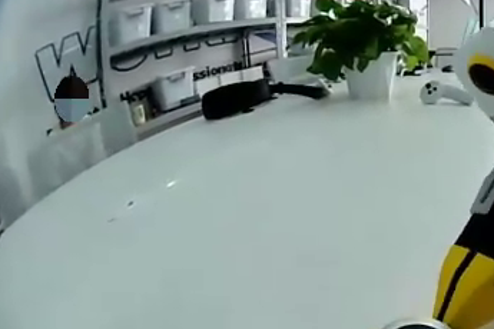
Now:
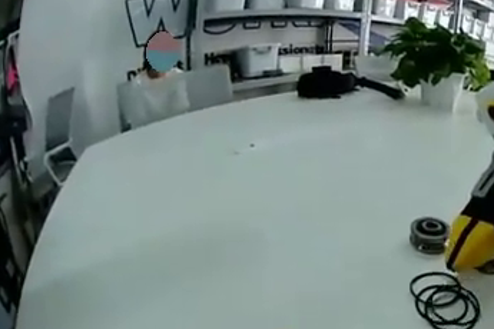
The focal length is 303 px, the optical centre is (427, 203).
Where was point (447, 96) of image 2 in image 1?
[379, 83]
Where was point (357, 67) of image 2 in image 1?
[272, 73]
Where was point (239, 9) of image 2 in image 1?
[145, 36]
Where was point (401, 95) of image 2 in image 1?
[325, 93]
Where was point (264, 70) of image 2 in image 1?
[180, 100]
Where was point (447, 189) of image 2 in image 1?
[413, 221]
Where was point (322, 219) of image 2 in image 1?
out of view
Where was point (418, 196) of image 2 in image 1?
[367, 250]
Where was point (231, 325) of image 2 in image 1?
out of view
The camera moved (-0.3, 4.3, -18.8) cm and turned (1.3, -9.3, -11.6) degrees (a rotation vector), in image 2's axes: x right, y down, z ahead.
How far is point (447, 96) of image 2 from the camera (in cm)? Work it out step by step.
Same point in image 1: (379, 83)
Lens distortion: too large to triangulate
Depth by eye ~ 94.9 cm
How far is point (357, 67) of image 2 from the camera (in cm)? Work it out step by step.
Same point in image 1: (272, 73)
Lens distortion: too large to triangulate
Depth by eye ~ 133.9 cm
